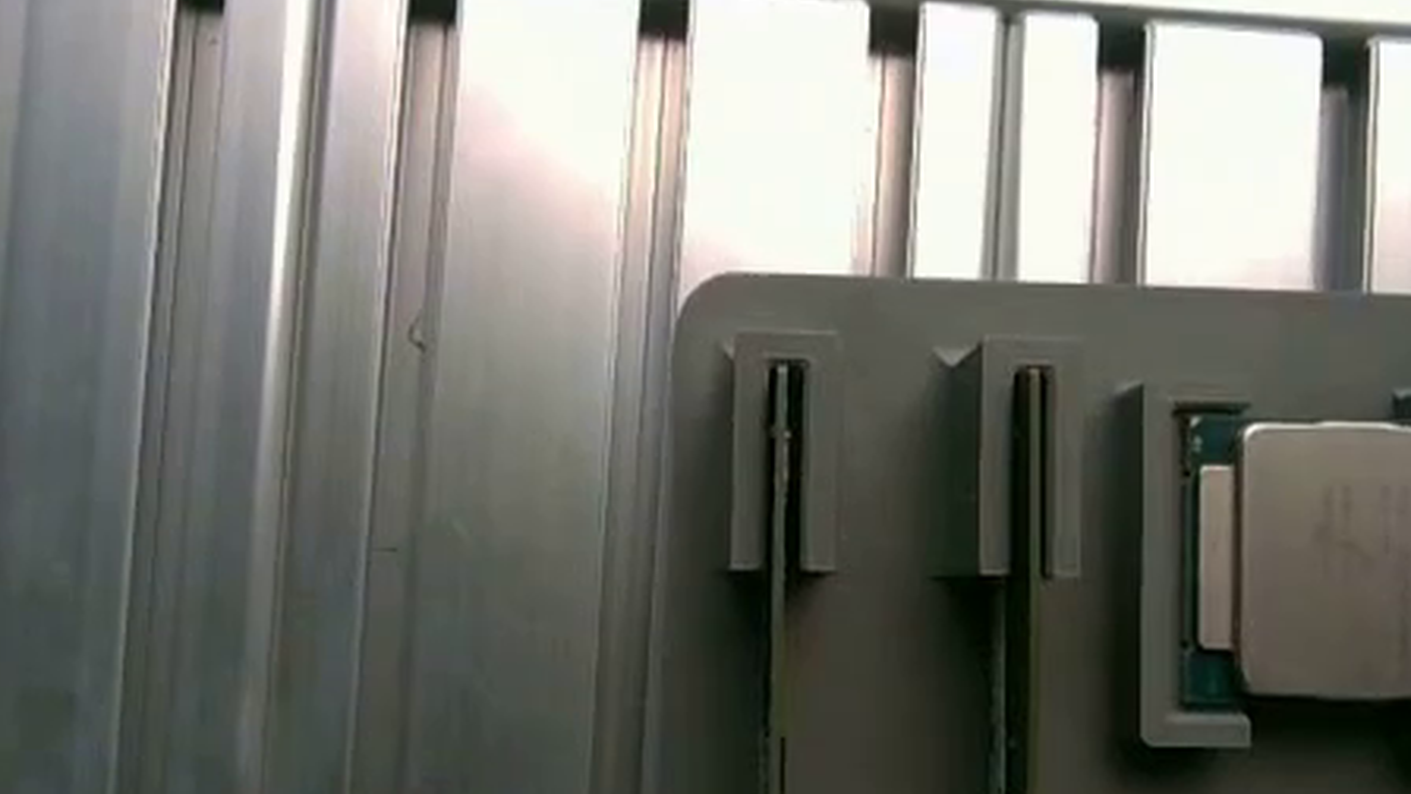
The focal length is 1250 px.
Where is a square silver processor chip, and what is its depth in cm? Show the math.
Position in the image: (1359, 568)
Endpoints: (1355, 426), (1355, 697)
Size in the image = 697 - 426 = 271 px
Real size: about 4.2 cm
Depth = focal length * real size / size in the image = 1250 * 4.2 / 271 = 19.4 cm
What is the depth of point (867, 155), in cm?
21.7
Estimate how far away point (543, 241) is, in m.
0.213
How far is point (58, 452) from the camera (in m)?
0.209
